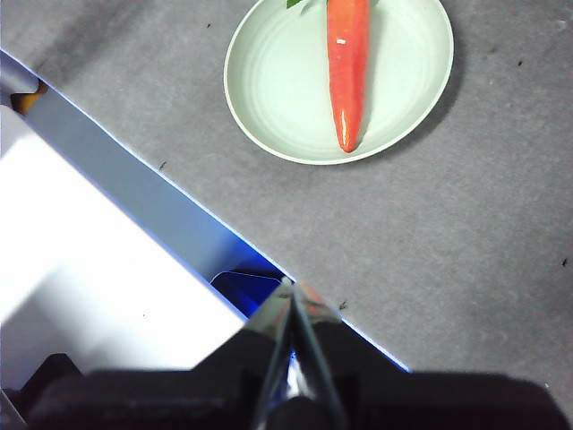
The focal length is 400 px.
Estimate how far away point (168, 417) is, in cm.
5.3
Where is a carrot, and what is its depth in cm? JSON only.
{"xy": [346, 15], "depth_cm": 34.1}
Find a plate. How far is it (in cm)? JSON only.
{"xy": [277, 94], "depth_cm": 38.3}
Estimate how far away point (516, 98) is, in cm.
32.7
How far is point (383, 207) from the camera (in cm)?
33.3
